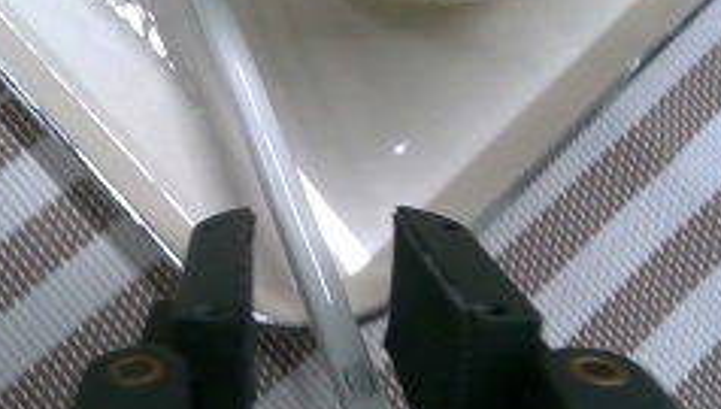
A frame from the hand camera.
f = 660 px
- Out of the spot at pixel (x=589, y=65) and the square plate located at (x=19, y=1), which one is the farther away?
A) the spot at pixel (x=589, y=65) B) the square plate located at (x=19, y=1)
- A) the spot at pixel (x=589, y=65)
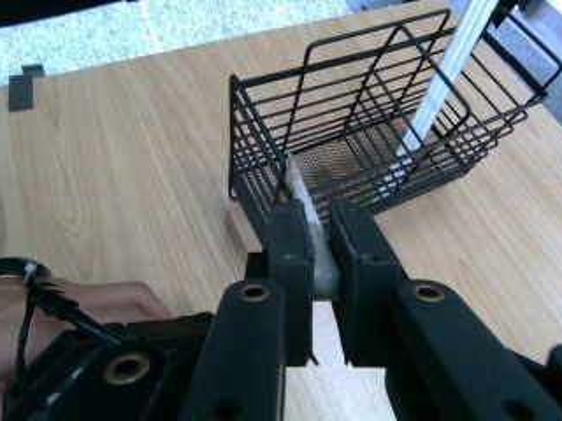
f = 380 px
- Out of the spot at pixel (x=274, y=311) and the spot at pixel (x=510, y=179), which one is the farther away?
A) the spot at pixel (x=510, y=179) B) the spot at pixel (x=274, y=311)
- A) the spot at pixel (x=510, y=179)
